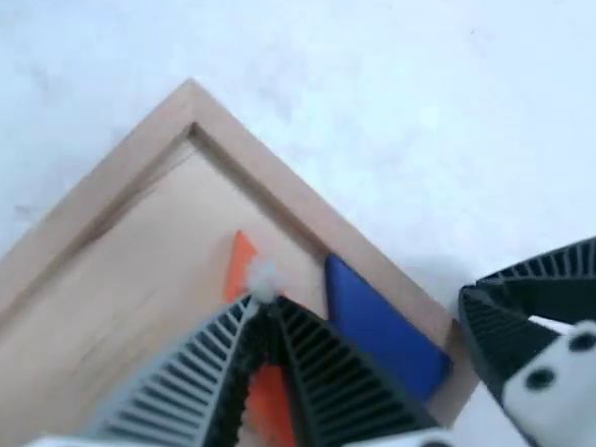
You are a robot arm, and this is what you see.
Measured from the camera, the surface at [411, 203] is 15.0 cm away.
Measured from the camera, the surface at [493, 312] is 12.2 cm away.
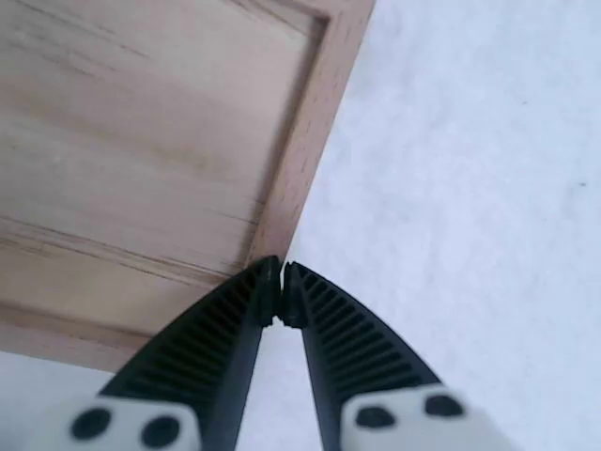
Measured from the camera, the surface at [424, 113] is 12.3 cm away.
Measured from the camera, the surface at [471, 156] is 12.8 cm away.
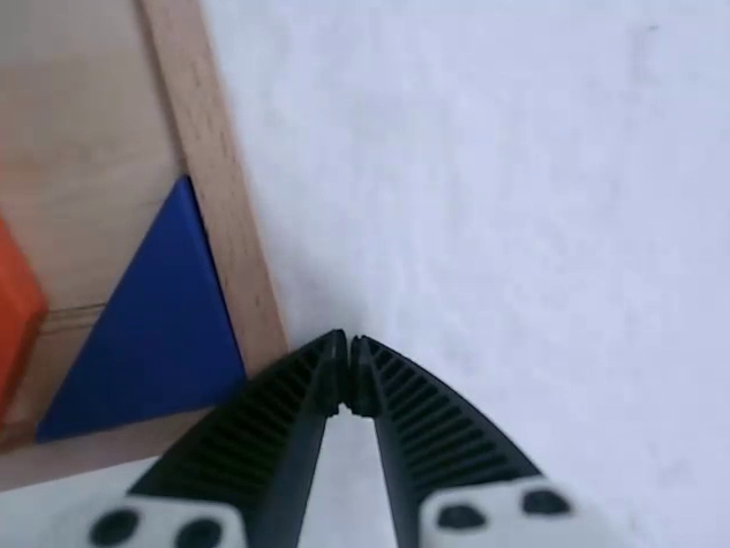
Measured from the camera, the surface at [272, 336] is 11.2 cm away.
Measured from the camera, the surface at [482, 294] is 12.1 cm away.
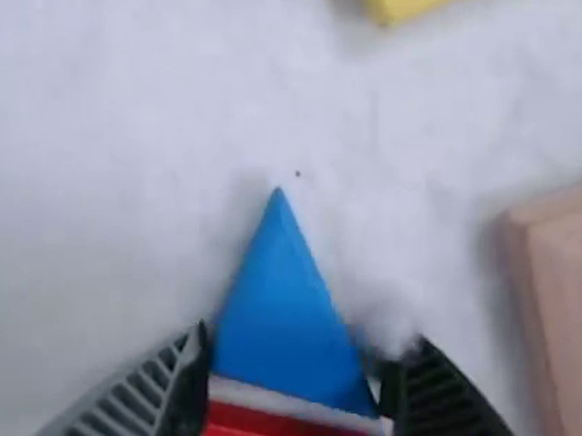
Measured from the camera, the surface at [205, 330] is 11.6 cm away.
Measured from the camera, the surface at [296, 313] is 11.0 cm away.
